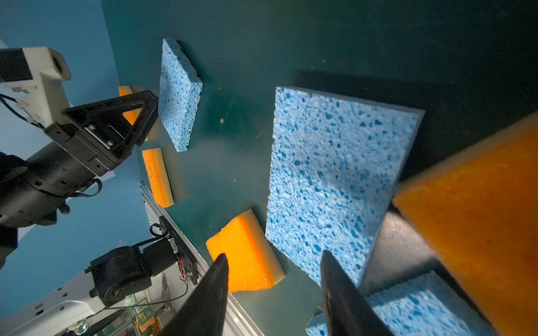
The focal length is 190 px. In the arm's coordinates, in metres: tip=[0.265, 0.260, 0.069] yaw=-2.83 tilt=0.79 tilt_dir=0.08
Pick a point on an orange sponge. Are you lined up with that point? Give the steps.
Orange sponge: pixel (469, 203)
Where the gripper would land if lowered vertically: (315, 221)
Offset right in the picture ≈ 0.063 m
Offset up in the picture ≈ 0.040 m
Picture right, in the arm's axes = (cos(yaw), sin(yaw)) = (cos(-2.83), sin(-2.83)) = (-0.952, -0.307)
Picture up, in the arm's axes = (-sin(yaw), cos(yaw)) = (0.307, -0.952)
Move = offset right * picture right + offset up * picture up = 0.063 * (-0.952, -0.307) + 0.040 * (0.307, -0.952) = (-0.048, -0.057) m
New position = tip + move = (0.265, 0.260) + (-0.048, -0.057) = (0.217, 0.203) m
Distance to move = sqrt((-0.048)^2 + (-0.057)^2) = 0.075 m
Lined up (within 0.02 m)? 0.075 >= 0.02, so no
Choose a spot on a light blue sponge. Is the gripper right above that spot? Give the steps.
Light blue sponge: pixel (419, 308)
Where the gripper would land if lowered vertically: (315, 221)
Offset right in the picture ≈ 0.058 m
Offset up in the picture ≈ -0.021 m
Picture right, in the arm's axes = (cos(yaw), sin(yaw)) = (cos(-2.83), sin(-2.83)) = (-0.952, -0.307)
Picture up, in the arm's axes = (-sin(yaw), cos(yaw)) = (0.307, -0.952)
Move = offset right * picture right + offset up * picture up = 0.058 * (-0.952, -0.307) + (-0.021) * (0.307, -0.952) = (-0.062, 0.002) m
New position = tip + move = (0.265, 0.260) + (-0.062, 0.002) = (0.203, 0.262) m
Distance to move = sqrt((-0.062)^2 + 0.002^2) = 0.062 m
Lined up (within 0.02 m)? 0.062 >= 0.02, so no
